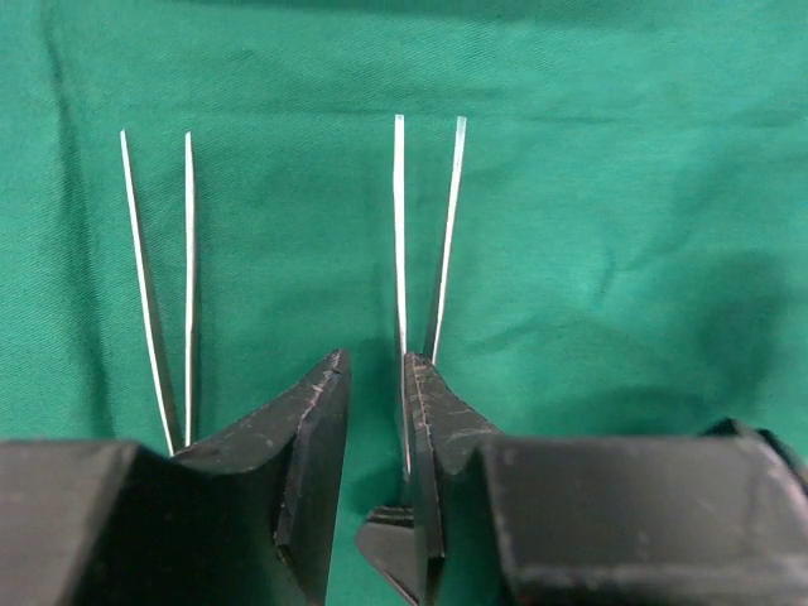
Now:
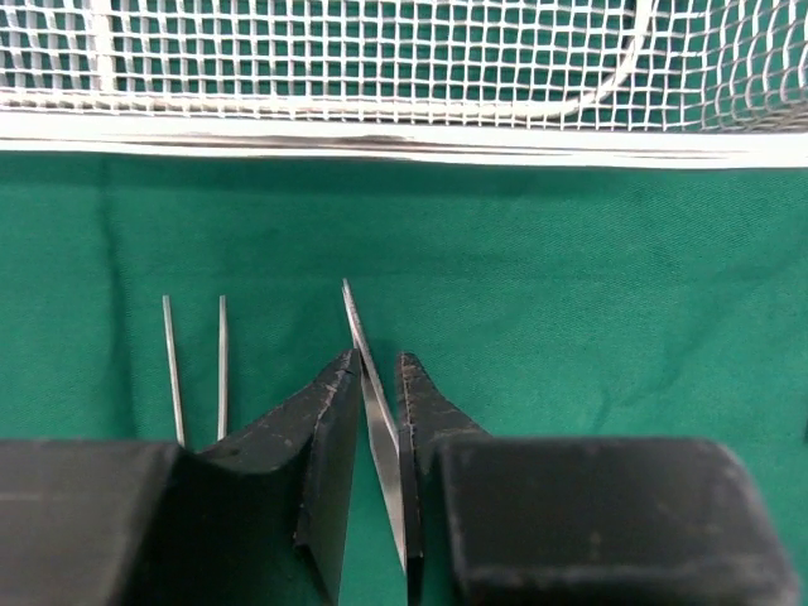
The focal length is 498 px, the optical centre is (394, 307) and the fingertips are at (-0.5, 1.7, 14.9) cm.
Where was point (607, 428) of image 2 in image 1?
[614, 295]
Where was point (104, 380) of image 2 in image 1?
[55, 231]
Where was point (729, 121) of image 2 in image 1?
out of view
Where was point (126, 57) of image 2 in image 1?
out of view
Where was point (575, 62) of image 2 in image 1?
out of view
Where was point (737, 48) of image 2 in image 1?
out of view
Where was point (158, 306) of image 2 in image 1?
[115, 144]
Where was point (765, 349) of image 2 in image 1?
[781, 208]
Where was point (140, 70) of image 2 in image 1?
out of view
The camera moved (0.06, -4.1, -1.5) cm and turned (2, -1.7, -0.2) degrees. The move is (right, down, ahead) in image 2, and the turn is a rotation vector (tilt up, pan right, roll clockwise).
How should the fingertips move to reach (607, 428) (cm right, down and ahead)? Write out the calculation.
In image 1: (614, 295)
Lens distortion: small
Without the rotation = (614, 295) rotated by (-2, 1.7, 0.2) degrees = (632, 313)
Parallax in y = 313 - 428 = -115 px
Pixels from centre = 313 - 307 = 6 px
Depth = (focal length × move down - pixels from centre × move ahead) / parallax = (498 × (-4.1) - 6 × (-1.5)) / (-115) = (-2041.8 - (-9)) / (-115) = -2032.8 / (-115) = 17.7 cm
Right of the camera = (x - centre x) × depth / focal length = (607 - 394) × 17.7 / 498 = 7.6 cm
Down from the camera = (y - centre y) × depth / focal length = (428 - 307) × 17.7 / 498 = 4.3 cm
Offset = (right, down, depth) - fingertips = (7.6, 4.3, 17.7) - (-0.5, 1.7, 14.9) = (8.1, 2.6, 2.8) cm
Between the fingers? no
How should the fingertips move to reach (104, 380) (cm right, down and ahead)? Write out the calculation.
In image 1: (55, 231)
Lens distortion: small
Without the rotation = (55, 231) rotated by (-2, 1.7, 0.2) degrees = (78, 249)
Parallax in y = 249 - 380 = -131 px
Pixels from centre = 249 - 307 = -58 px
Depth = (focal length × move down - pixels from centre × move ahead) / parallax = (498 × (-4.1) - (-58) × (-1.5)) / (-131) = (-2041.8 - 87) / (-131) = -2128.8 / (-131) = 16.3 cm
Right of the camera = (x - centre x) × depth / focal length = (104 - 394) × 16.3 / 498 = -9.5 cm
Down from the camera = (y - centre y) × depth / focal length = (380 - 307) × 16.3 / 498 = 2.4 cm
Offset = (right, down, depth) - fingertips = (-9.5, 2.4, 16.3) - (-0.5, 1.7, 14.9) = (-9.0, 0.7, 1.4) cm
Between the fingers? no
